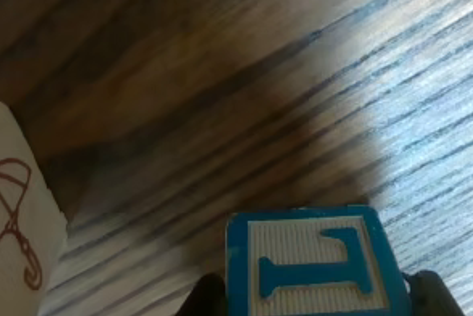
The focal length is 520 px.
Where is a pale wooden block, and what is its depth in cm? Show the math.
Location: (317, 299)
Edge pixels: (229, 306), (407, 306)
Size in the image = 407 - 229 = 178 px
Actual size ≈ 2.8 cm
Depth = focal length · actual size / size in the image = 520 · 2.8 / 178 = 8.2 cm
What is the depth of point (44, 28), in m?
0.081
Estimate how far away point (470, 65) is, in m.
0.094
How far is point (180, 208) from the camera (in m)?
0.101
